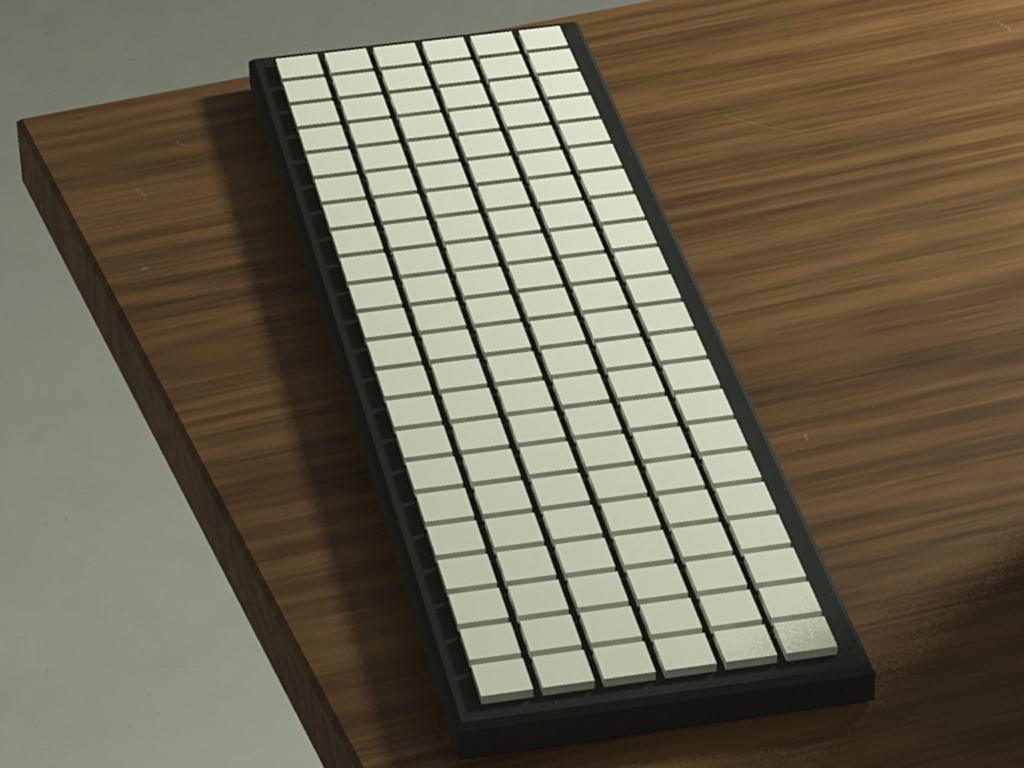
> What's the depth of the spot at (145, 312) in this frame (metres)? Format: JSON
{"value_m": 1.50}
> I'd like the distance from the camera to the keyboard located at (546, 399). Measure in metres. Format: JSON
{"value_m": 1.41}
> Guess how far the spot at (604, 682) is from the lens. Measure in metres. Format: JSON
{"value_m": 1.28}
